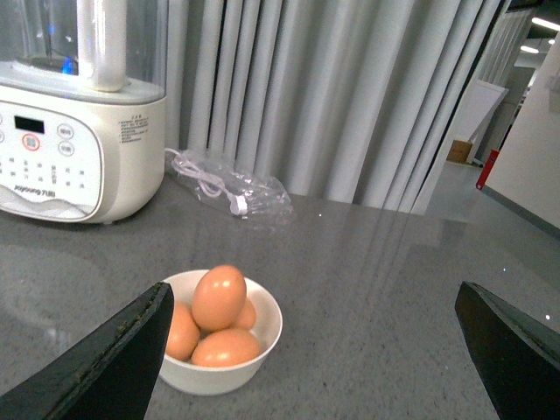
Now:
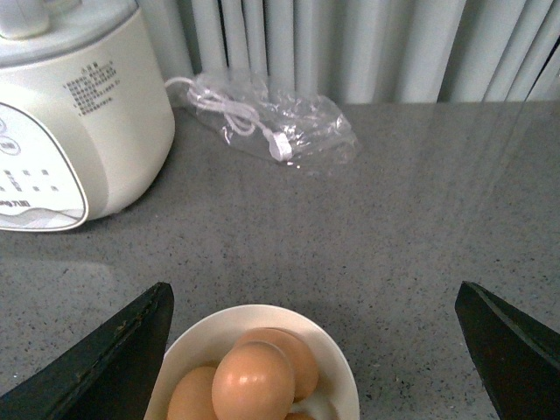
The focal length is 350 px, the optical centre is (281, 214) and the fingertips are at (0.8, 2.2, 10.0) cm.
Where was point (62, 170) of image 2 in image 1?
[95, 173]
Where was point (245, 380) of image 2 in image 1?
[216, 285]
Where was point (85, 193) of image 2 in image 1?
[102, 194]
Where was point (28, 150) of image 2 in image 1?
[79, 154]
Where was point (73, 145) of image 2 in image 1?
[109, 159]
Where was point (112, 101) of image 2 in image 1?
[140, 141]
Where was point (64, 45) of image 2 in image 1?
[125, 100]
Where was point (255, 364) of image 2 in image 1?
[223, 277]
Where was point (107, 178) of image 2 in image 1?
[118, 190]
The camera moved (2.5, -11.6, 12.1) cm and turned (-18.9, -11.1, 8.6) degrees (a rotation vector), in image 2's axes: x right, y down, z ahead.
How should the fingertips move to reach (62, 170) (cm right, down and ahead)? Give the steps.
In image 1: (95, 173)
Lens distortion: small
Corrected for the turn = (95, 173) rotated by (18.9, 11.1, -8.6) degrees = (151, 80)
Shift in y = 80 - 170 = -90 px
Pixels from centre = 80 - 214 = -134 px
Depth = (focal length * move down - pixels from centre * move ahead) / shift = (350 * (-11.6) - (-134) * 12.1) / (-90) = (-4060 - (-1621.4)) / (-90) = -2438.6 / (-90) = 27.1 cm
Right of the camera: about -17.1 cm
Down from the camera: about -3.5 cm
From the fingertips = (right, down, depth) - fingertips = (-17.1, -3.5, 27.1) - (0.8, 2.2, 10.0) = (-17.9, -5.7, 17.1) cm
Would the fingertips close on that exact spot? no
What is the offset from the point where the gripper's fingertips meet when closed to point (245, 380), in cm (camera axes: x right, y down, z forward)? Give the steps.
In image 1: (216, 285)
Lens distortion: small
Corrected for the turn = (216, 285) rotated by (18.9, 11.1, -8.6) degrees = (288, 172)
Shift in y = 172 - 380 = -208 px
Pixels from centre = 172 - 214 = -42 px
Depth = (focal length * move down - pixels from centre * move ahead) / shift = (350 * (-11.6) - (-42) * 12.1) / (-208) = (-4060 - (-508.2)) / (-208) = -3551.8 / (-208) = 17.1 cm
Right of the camera = (x - centre x) * depth / focal length = (245 - 281) * 17.1 / 350 = -1.8 cm
Down from the camera = (y - centre y) * depth / focal length = (380 - 214) * 17.1 / 350 = 8.1 cm
From the fingertips = (right, down, depth) - fingertips = (-1.8, 8.1, 17.1) - (0.8, 2.2, 10.0) = (-2.6, 5.9, 7.1) cm
Would the fingertips close on that exact spot? no
